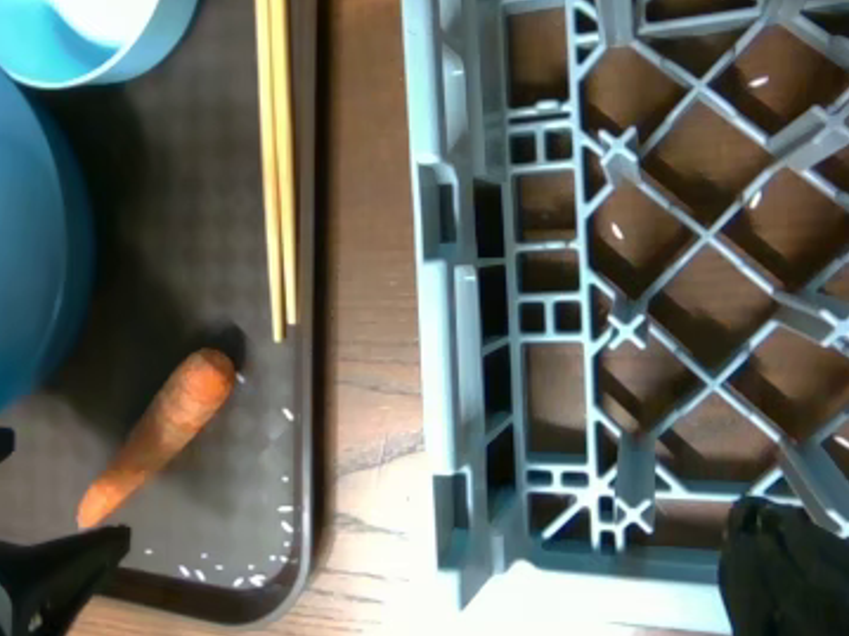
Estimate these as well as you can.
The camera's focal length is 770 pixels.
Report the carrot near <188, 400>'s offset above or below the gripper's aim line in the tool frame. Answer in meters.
down by 0.122 meters
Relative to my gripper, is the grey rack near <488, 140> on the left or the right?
right
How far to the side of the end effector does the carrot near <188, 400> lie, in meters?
left by 0.065 meters
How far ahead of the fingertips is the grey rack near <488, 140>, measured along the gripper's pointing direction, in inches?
8.5 inches
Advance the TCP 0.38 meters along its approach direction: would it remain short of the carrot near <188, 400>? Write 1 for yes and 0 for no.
0
